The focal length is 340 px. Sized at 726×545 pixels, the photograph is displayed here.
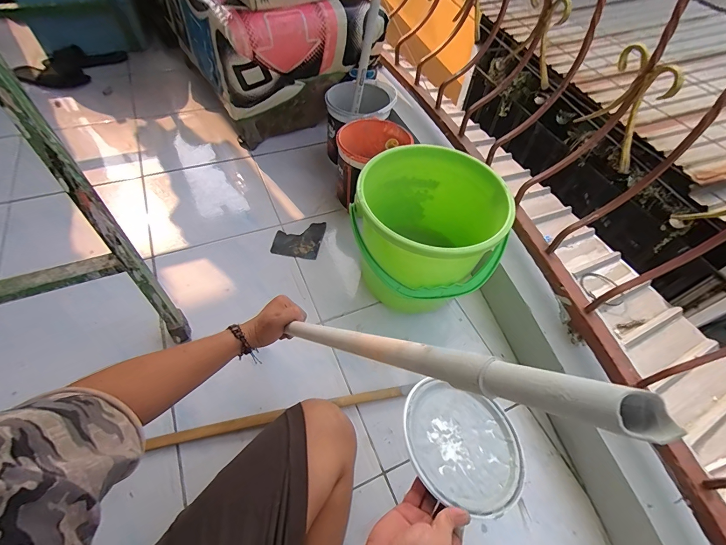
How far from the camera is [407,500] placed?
0.413 metres

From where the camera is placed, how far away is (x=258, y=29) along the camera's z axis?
810 mm

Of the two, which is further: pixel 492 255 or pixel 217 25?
pixel 217 25

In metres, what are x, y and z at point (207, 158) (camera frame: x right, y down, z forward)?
(-0.465, -0.341, 1.018)

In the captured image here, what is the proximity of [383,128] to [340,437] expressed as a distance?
718mm

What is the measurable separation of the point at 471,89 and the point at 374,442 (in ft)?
2.828

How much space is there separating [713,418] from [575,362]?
6.431ft

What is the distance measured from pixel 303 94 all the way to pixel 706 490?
1.170 metres

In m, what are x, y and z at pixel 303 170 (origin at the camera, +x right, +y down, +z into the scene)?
(-0.186, -0.321, 1.066)

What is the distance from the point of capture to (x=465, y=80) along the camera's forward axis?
0.891 m

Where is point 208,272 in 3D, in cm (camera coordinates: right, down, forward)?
(-35.2, -0.1, 77.7)

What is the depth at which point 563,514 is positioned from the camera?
54.9cm

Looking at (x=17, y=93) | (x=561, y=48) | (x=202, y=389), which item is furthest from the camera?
(x=561, y=48)

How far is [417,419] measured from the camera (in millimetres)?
455

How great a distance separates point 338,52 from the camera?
943 mm

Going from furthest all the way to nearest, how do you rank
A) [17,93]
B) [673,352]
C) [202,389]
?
[673,352] → [202,389] → [17,93]

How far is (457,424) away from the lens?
47.4 centimetres

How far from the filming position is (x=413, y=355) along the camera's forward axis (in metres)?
0.249

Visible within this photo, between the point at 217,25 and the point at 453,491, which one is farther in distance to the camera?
the point at 217,25

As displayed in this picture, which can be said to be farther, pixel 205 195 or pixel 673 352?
pixel 673 352

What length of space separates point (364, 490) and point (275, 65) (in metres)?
0.980

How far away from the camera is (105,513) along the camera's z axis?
1.659 ft

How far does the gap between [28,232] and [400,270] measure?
95.5 centimetres
